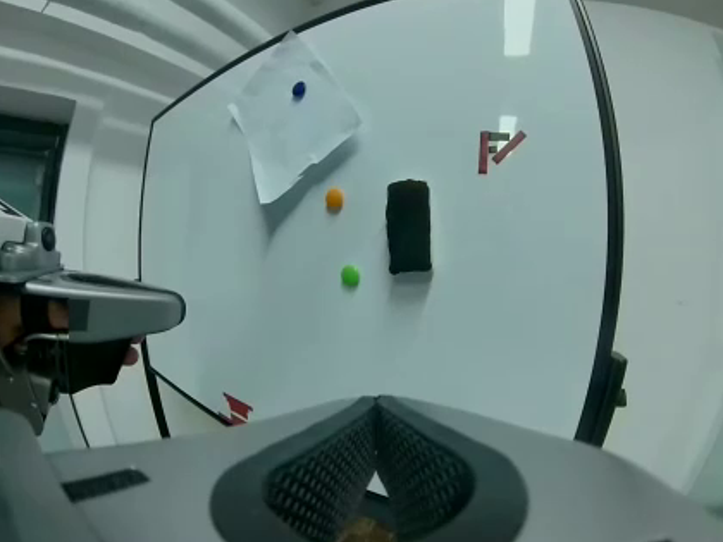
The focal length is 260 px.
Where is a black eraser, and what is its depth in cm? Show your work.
Pixel: (408, 198)
Endpoints: (406, 181), (409, 270)
Size in the image = √((409 − 406)² + (270 − 181)²) = 89 px
Actual size ≈ 11.0 cm
Distance from the camera = focal length × actual size ÷ size in the image = 260 × 11.0 ÷ 89 = 32.1 cm
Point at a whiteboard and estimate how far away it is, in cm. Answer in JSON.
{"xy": [496, 332], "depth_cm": 30.0}
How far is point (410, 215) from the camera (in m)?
0.308
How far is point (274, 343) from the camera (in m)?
0.449
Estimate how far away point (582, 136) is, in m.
0.249
